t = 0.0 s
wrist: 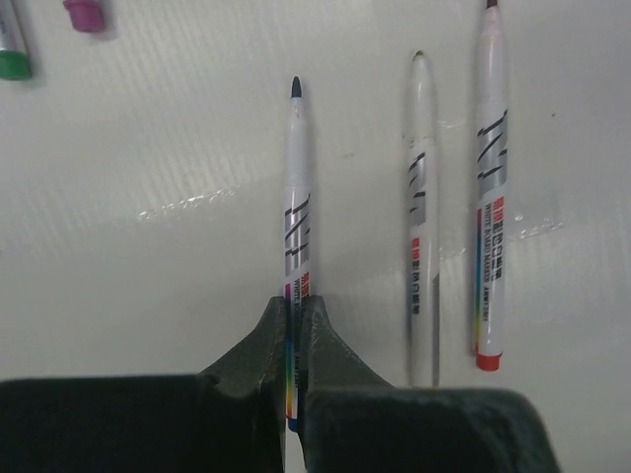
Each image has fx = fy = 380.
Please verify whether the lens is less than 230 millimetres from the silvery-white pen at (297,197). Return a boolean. True
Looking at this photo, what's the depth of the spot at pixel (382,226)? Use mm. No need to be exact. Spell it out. One hundred forty-three millimetres.
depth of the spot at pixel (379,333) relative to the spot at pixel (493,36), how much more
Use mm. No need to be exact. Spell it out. Thirty millimetres.
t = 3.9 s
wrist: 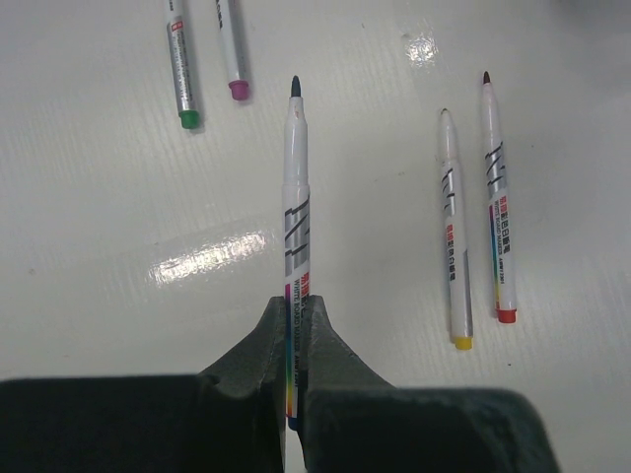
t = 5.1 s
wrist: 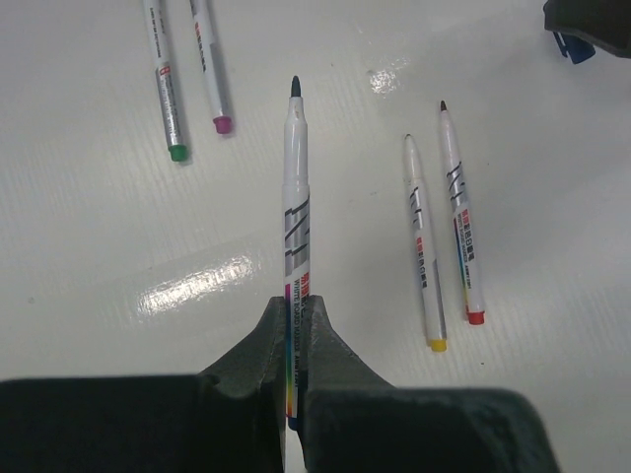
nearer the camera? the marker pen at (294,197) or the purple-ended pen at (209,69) The marker pen.
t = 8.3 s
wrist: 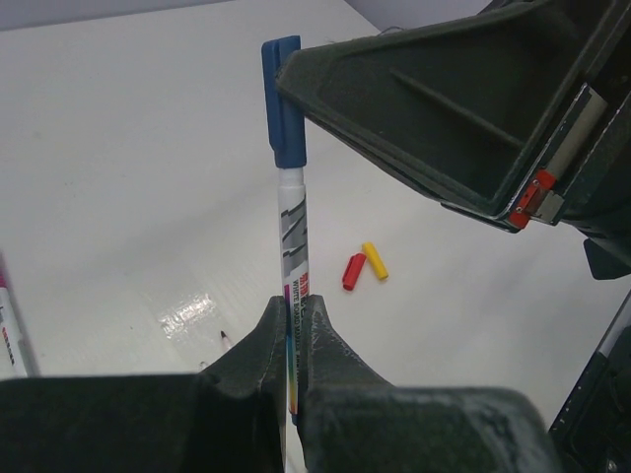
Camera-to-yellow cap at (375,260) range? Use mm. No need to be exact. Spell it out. Three hundred ninety-eight millimetres.
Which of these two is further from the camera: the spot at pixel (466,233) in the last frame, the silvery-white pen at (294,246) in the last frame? The spot at pixel (466,233) in the last frame.
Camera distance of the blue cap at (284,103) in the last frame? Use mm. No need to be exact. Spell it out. One hundred seventeen millimetres.
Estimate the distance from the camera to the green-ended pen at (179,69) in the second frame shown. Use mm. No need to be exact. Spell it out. Two hundred four millimetres.
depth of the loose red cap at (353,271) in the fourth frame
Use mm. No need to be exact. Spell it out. Three hundred eighty-four millimetres.
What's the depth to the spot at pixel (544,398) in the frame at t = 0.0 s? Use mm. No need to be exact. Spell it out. One hundred fifty-nine millimetres.
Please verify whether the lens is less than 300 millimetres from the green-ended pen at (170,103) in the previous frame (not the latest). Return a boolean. True
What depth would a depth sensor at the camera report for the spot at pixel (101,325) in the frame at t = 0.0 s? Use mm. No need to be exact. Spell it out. One hundred fifty-seven millimetres.
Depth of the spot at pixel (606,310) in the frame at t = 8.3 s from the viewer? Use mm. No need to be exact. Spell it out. Four hundred sixty-one millimetres.
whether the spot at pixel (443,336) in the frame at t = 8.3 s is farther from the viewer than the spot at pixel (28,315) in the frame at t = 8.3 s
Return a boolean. True
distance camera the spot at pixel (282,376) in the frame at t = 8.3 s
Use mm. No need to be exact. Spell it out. Eighty-four millimetres.
